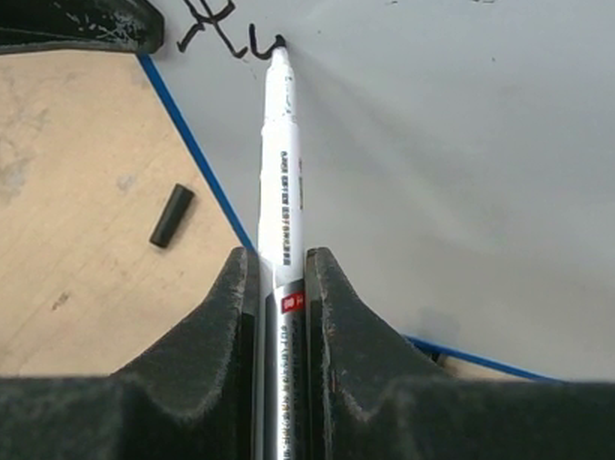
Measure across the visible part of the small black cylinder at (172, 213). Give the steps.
True size ~ 3.9 cm
Opposite edges: (157, 244), (185, 188)
Size in pixels = sqrt((185 - 157)**2 + (244 - 188)**2) = 63 px
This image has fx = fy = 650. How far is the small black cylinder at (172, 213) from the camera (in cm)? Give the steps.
Distance = focal length * true size / size in pixels = 650 * 3.9 / 63 = 40.2 cm
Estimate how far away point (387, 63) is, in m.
0.172
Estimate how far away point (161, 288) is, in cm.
38.9
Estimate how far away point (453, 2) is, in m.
0.149
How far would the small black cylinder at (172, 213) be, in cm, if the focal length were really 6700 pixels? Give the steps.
Distance = focal length * true size / size in pixels = 6700 * 3.9 / 63 = 414.8 cm
